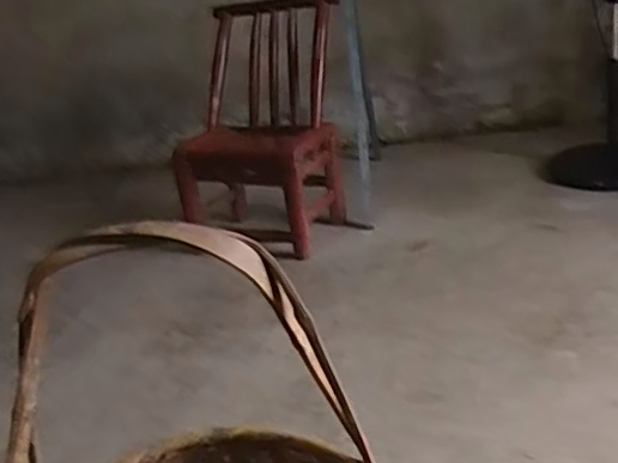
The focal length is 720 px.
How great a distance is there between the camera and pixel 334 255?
1.78 metres

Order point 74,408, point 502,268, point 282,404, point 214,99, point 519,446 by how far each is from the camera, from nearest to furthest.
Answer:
1. point 519,446
2. point 74,408
3. point 282,404
4. point 502,268
5. point 214,99

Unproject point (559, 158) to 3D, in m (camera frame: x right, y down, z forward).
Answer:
(0.694, -0.202, 1.987)

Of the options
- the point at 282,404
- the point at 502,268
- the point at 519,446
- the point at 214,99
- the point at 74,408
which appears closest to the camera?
the point at 519,446

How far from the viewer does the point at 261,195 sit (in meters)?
1.93

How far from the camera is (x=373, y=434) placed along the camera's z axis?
106.8 cm

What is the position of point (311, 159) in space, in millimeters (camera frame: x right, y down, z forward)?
(7, -171, 1713)

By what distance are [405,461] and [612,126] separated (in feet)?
4.55

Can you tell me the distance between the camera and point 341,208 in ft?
6.21

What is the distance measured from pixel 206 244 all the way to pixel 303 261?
123.2 cm

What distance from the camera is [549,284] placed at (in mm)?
1511

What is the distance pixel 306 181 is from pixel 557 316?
614 mm

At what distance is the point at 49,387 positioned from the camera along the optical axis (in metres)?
1.20

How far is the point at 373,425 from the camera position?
1079 millimetres

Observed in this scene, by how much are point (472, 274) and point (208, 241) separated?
46.25 inches

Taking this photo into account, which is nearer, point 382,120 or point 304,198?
point 304,198

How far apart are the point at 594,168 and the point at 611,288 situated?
556 mm

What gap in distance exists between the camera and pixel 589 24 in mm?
2324

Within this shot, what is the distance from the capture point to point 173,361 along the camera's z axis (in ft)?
4.79

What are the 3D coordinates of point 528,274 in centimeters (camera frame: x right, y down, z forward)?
(47.9, 9.4, 156.8)

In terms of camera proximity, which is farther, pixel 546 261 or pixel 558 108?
pixel 558 108

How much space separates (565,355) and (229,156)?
2.873 feet

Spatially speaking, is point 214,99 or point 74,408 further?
point 214,99
